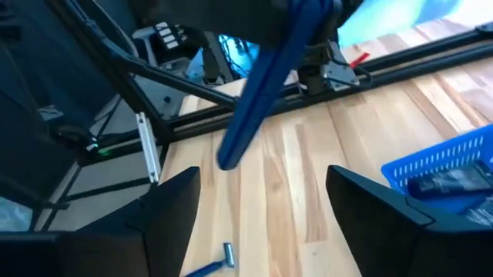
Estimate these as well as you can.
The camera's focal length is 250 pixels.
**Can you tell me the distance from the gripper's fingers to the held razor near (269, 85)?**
4.6 cm.

